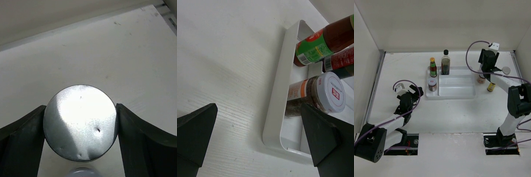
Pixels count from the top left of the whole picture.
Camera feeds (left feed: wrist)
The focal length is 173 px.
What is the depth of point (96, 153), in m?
0.116
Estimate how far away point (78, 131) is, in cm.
12.0
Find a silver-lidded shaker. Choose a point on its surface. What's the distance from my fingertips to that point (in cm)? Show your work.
Where the fingertips would meet: pixel (81, 108), depth ≈ 14.9 cm
Silver-lidded shaker: pixel (77, 124), depth ≈ 12.2 cm
Forward = object depth − fingertip depth = 12.2 − 14.9 = -2.7 cm
Right of the fingertips ≈ -0.2 cm
Down from the fingertips ≈ 0.8 cm
Distance = √(forward² + right² + down²) = √((-2.7)² + (-0.2)² + 0.8²) = 2.8 cm
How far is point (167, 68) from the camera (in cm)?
35.0
